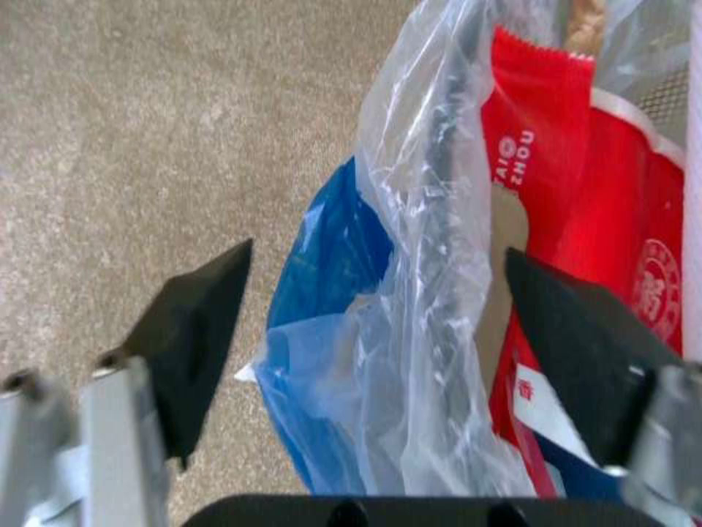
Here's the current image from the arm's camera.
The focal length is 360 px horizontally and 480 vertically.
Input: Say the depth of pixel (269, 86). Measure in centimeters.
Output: 40 centimetres
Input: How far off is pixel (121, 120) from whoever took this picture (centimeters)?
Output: 36 centimetres
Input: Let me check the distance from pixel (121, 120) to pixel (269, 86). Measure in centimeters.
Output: 15 centimetres
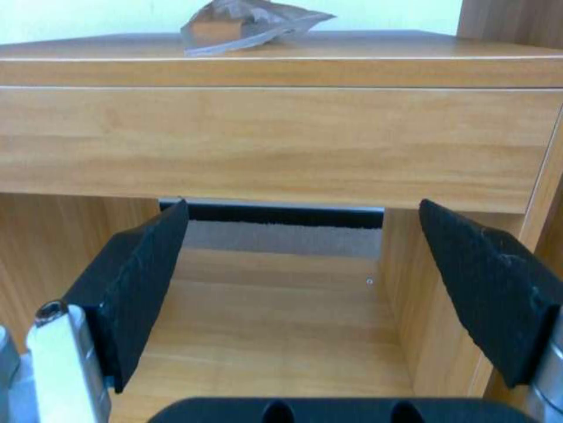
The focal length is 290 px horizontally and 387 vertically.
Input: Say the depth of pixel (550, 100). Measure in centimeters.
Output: 21 centimetres
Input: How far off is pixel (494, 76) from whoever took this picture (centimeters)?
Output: 21 centimetres
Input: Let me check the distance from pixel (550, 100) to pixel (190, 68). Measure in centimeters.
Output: 28 centimetres
